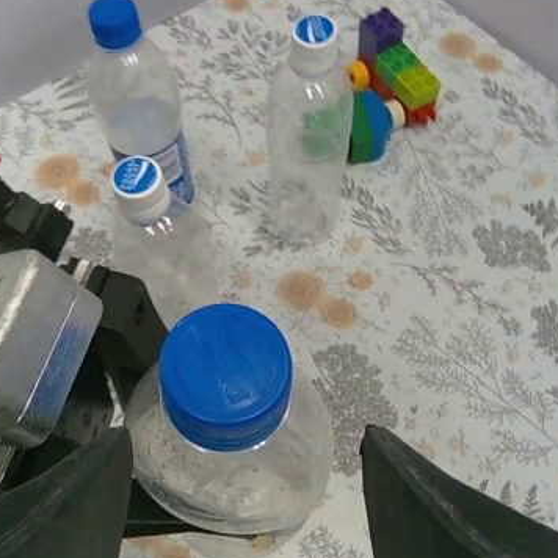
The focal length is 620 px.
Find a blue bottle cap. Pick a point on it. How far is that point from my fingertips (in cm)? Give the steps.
Where the fingertips would meet: pixel (247, 440), depth ≈ 14.9 cm
Blue bottle cap: pixel (226, 365), depth ≈ 13.2 cm
Ahead = object depth - fingertip depth = 13.2 - 14.9 = -1.7 cm
Right of the fingertips ≈ -0.4 cm
Down from the fingertips ≈ -1.8 cm
Total distance = √(ahead² + right² + down²) = √((-1.7)² + (-0.4)² + (-1.8)²) = 2.5 cm
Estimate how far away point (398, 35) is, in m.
0.60
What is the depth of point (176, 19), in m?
0.70
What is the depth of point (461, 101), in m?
0.64
